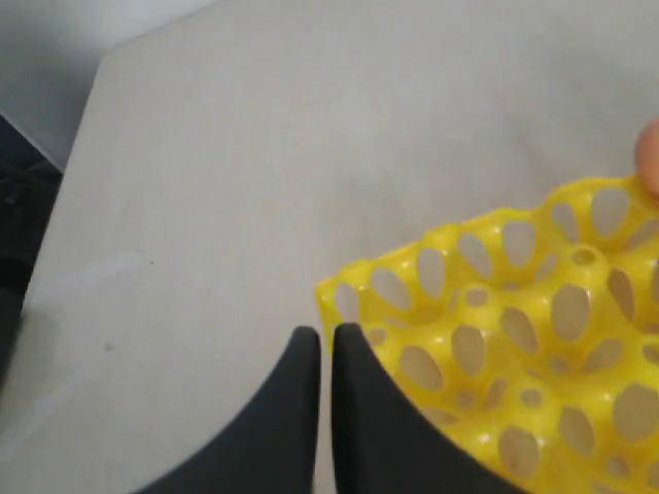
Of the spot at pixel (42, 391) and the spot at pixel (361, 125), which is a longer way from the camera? The spot at pixel (361, 125)
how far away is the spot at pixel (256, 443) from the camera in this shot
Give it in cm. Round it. 7 centimetres
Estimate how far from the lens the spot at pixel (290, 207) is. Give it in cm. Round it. 39 centimetres
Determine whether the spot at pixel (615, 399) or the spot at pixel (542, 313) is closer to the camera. The spot at pixel (615, 399)
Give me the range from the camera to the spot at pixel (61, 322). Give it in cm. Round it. 39 centimetres
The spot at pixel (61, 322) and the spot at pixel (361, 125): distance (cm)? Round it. 28 centimetres
